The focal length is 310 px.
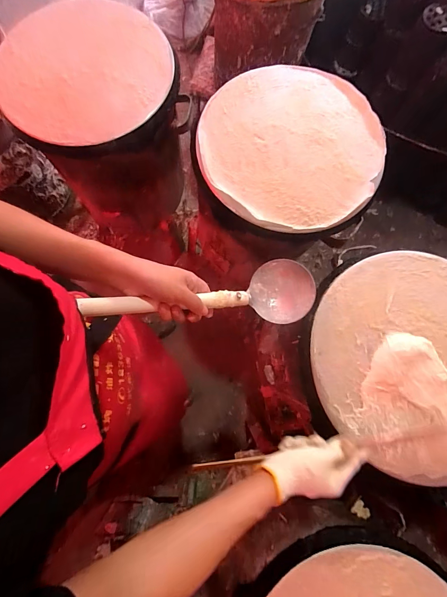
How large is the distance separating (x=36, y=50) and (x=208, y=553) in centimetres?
90.9

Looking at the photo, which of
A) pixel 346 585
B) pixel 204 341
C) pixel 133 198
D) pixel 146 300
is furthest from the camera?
pixel 204 341

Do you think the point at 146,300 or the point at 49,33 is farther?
the point at 49,33

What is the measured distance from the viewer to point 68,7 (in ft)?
1.955

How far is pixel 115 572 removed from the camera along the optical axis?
33.3 cm

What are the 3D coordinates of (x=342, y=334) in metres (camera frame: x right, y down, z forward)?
(0.200, 0.056, 0.546)

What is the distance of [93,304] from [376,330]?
17.98 inches

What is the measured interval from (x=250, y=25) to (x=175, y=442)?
1418mm

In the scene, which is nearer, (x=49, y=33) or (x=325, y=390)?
(x=325, y=390)

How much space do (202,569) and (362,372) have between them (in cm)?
35.1

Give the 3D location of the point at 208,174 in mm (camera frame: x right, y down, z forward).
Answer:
(-31, -243, 574)

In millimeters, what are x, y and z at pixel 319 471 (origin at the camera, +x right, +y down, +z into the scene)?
(123, 221, 436)

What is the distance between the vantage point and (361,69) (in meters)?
1.014

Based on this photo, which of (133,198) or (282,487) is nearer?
(282,487)

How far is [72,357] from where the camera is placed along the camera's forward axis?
0.267 meters

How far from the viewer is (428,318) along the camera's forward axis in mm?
560

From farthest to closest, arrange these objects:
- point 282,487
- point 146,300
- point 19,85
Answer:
point 19,85
point 282,487
point 146,300

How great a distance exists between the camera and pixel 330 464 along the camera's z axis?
1.469ft

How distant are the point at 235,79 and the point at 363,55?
666mm

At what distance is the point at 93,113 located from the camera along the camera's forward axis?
0.575m

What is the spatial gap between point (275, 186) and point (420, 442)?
495mm

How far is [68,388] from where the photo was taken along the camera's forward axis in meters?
0.261

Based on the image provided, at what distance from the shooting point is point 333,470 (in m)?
0.451
